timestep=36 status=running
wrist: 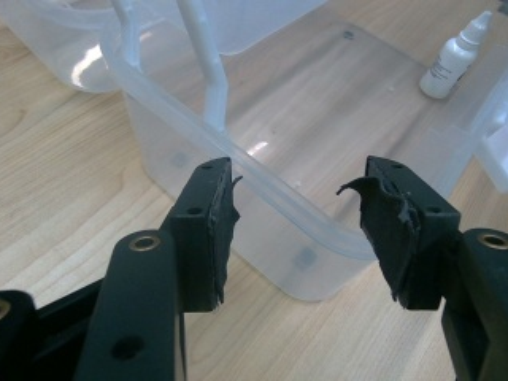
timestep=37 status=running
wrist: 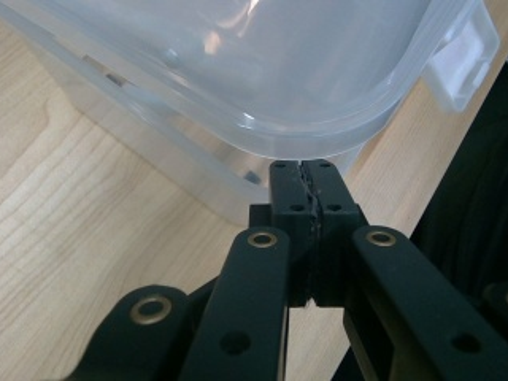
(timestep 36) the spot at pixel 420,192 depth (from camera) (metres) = 0.085
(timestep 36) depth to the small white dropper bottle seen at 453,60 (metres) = 0.306
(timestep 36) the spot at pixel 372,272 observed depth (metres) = 0.235
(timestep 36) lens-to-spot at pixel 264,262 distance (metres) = 0.212
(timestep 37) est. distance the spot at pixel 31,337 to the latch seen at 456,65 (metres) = 0.297
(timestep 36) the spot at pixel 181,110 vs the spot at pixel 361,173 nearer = spot at pixel 181,110
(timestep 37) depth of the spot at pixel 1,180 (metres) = 0.221
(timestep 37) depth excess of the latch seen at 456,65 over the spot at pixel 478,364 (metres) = 0.159
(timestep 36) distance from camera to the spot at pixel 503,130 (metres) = 0.220
